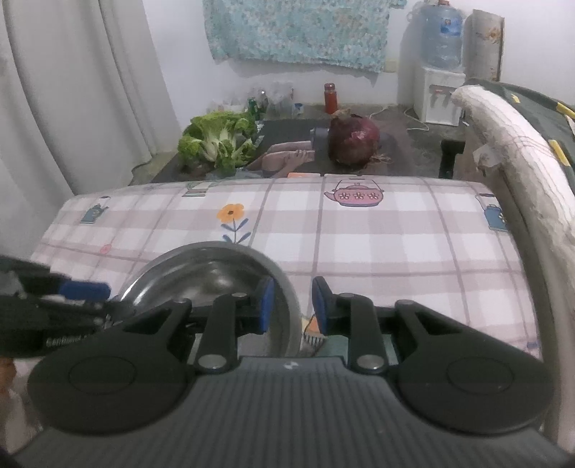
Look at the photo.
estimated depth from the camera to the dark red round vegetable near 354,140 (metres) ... 0.41
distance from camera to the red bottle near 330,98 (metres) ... 1.63
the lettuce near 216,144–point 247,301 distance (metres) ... 0.45
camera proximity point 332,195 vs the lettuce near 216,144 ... point 332,195
